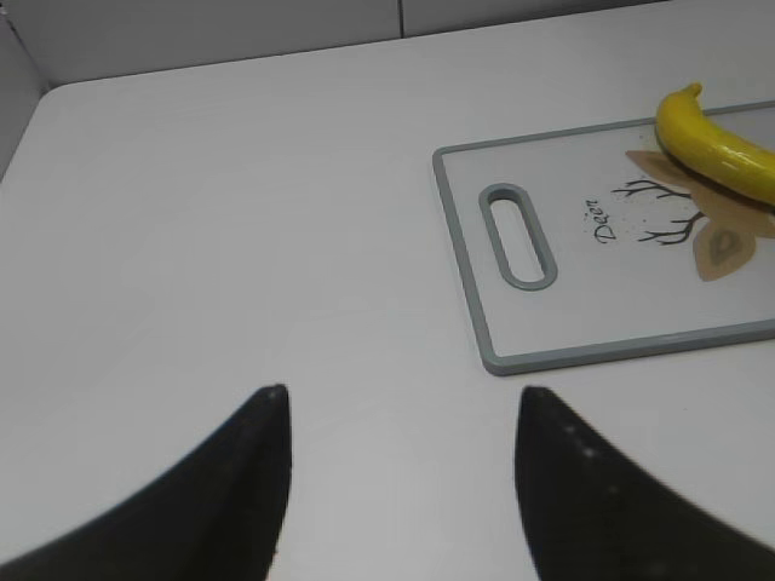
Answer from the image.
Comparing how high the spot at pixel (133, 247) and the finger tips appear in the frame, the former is higher.
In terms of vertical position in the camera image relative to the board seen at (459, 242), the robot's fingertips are further down.
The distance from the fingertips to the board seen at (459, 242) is 13 inches.
